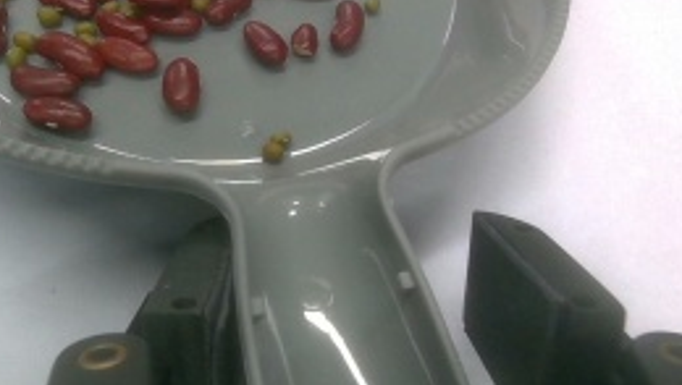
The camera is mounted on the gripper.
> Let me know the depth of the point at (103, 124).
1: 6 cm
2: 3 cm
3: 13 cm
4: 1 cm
3
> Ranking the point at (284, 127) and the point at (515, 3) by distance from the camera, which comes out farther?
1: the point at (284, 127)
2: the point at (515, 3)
2
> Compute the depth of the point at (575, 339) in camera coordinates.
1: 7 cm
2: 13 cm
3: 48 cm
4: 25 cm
1
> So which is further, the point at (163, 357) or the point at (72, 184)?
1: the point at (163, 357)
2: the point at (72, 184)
2
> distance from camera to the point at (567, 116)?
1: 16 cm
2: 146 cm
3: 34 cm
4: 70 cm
1
